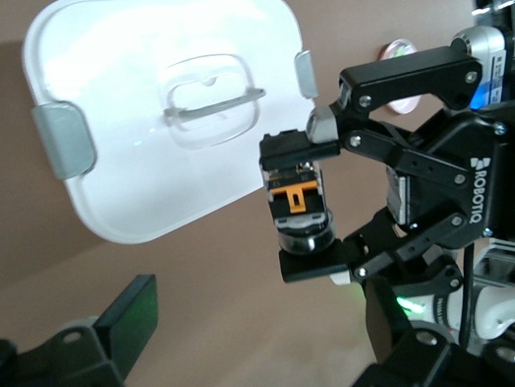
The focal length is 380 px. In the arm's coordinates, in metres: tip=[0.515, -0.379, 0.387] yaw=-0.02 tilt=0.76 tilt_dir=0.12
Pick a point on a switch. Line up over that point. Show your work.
Switch: at (297, 200)
Spot straight below the gripper: (88, 229)
Offset right in the picture ~ 0.039 m
Offset up in the picture ~ 0.038 m
Picture right, in the arm's axes = (cos(yaw), sin(yaw)) = (cos(-0.02), sin(-0.02)) = (1.000, -0.020)
Picture up, in the arm's axes = (-sin(yaw), cos(yaw)) = (0.020, 1.000)
Move = offset right * picture right + offset up * picture up = 0.039 * (1.000, -0.020) + 0.038 * (0.020, 1.000) = (0.040, 0.037) m
Goal = tip + move = (0.515, -0.379) + (0.040, 0.037) = (0.555, -0.342) m
Distance to move = sqrt(0.040**2 + 0.037**2) = 0.054 m
Lined up before the move (within 0.02 m)? 0.054 >= 0.02, so no
